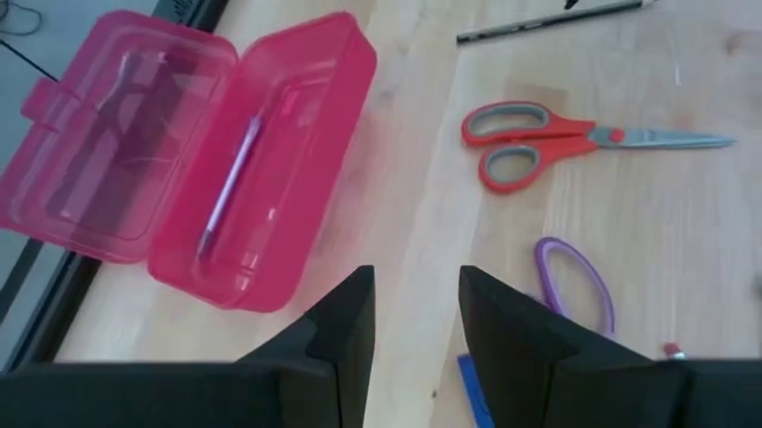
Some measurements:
<question>Find: distance between gripper tips and the translucent lilac pen at pixel 255,124. Give it in inches.</question>
<answer>11.0 in</answer>
<question>How far laterally do the gripper fingers have to travel to be aligned with the pink case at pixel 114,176, in inches?</question>
<answer>9.8 in left</answer>
<question>Find the depth of the pink case. Give it in inches.</question>
<answer>13.2 in</answer>
